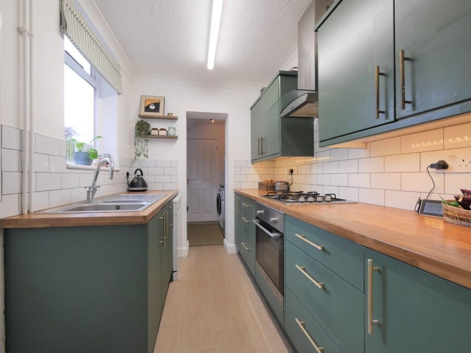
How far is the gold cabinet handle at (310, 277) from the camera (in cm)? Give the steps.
Endpoints: (295, 265), (323, 288)
Physical size ≈ 17.4 cm
Size in the image = √((323 − 295)² + (288 − 265)²) = 36 px
Focal length ≈ 190 px
Distance = focal length × physical size / size in the image = 190 × 17.4 / 36 = 91.8 cm
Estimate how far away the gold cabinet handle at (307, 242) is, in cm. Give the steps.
Endpoints: (294, 234), (323, 249)
Physical size ≈ 15.7 cm
Size in the image = √((323 − 294)² + (249 − 234)²) = 33 px
Distance = focal length × physical size / size in the image = 190 × 15.7 / 33 = 90.4 cm
